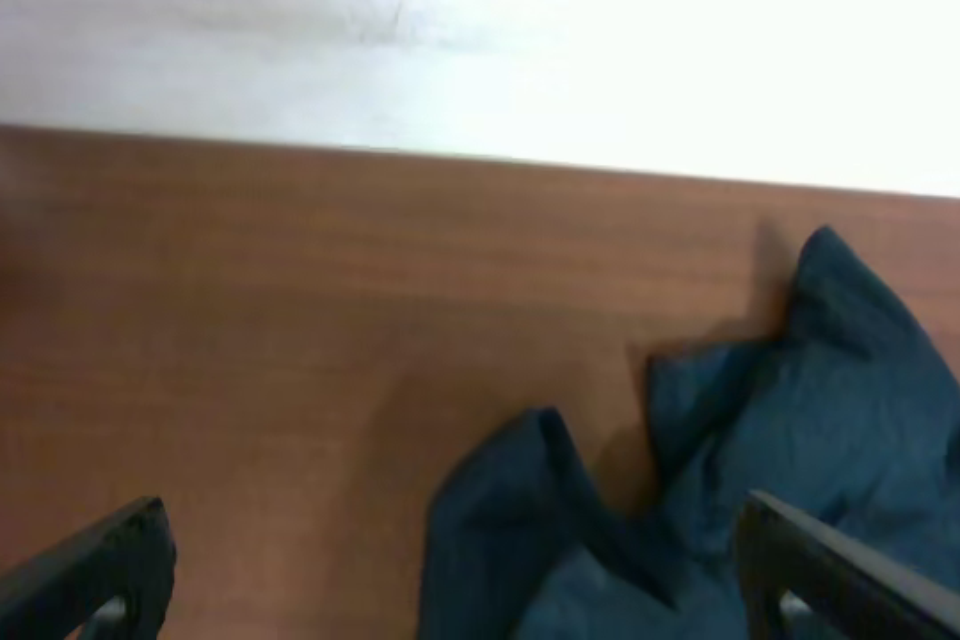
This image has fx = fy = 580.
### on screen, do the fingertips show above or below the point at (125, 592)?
Above.

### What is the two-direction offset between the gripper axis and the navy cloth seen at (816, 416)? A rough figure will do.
26 centimetres to the right and 17 centimetres down.

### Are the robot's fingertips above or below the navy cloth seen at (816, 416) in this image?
Below.

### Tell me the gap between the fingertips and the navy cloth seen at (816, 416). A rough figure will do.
Approximately 40 centimetres.

